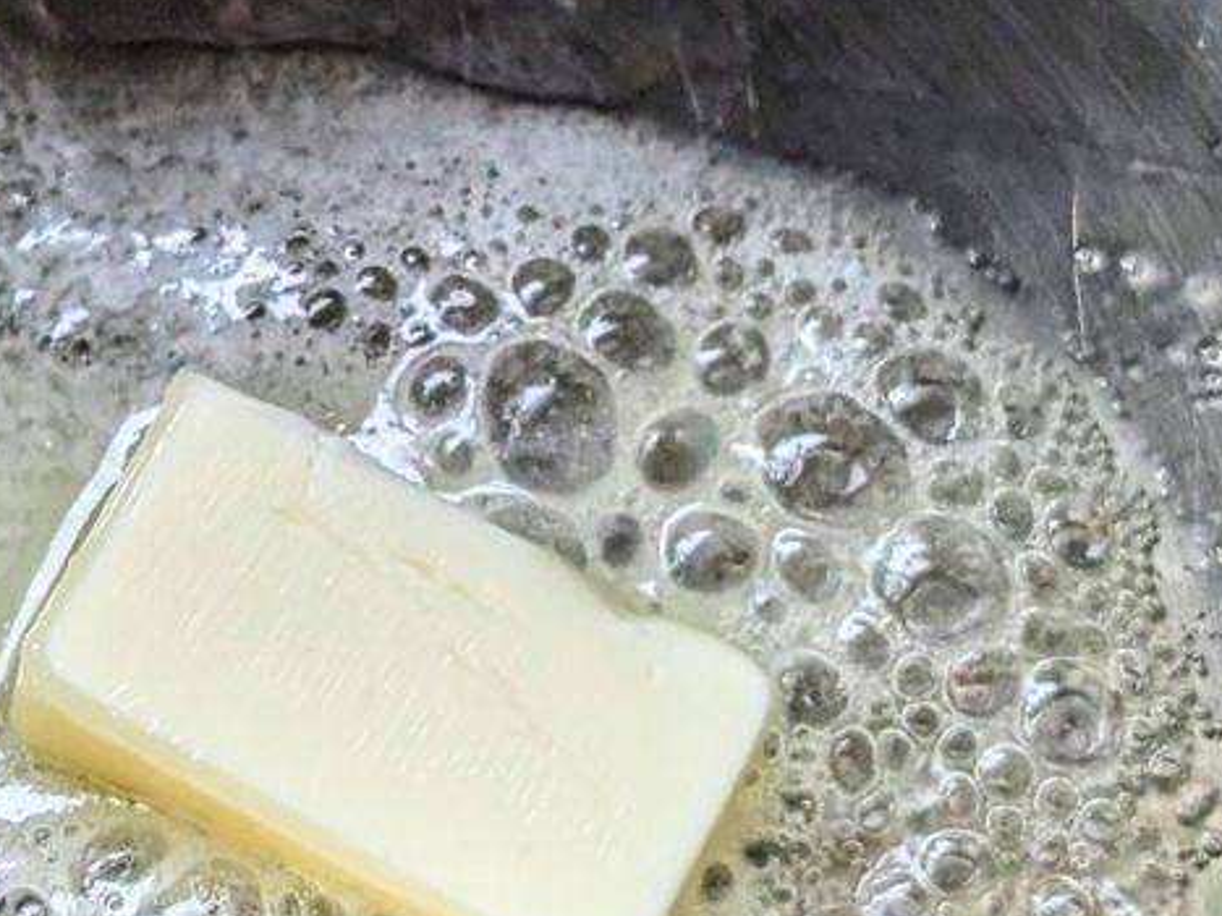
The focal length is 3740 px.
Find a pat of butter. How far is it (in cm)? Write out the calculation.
Pixel: (385, 689)
Opposite edges: (77, 545), (705, 846)
Size in the image = √((705 - 77)² + (846 - 545)²) = 696 px
Actual size ≈ 3.9 cm
Distance = focal length · actual size / size in the image = 3740 · 3.9 / 696 = 21.0 cm
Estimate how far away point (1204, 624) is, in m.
0.230
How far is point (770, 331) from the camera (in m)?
0.230
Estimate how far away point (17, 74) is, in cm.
23.2
